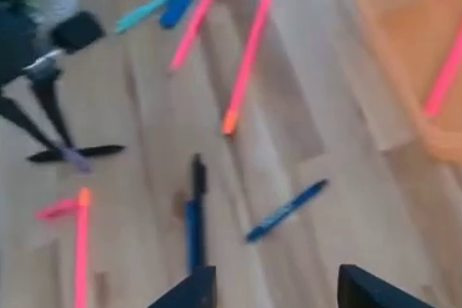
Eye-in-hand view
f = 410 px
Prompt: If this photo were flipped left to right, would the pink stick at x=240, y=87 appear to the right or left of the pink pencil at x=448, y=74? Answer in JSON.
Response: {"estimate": "right"}

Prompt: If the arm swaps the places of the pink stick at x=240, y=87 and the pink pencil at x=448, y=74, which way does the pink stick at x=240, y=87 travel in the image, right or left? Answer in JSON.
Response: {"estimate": "right"}

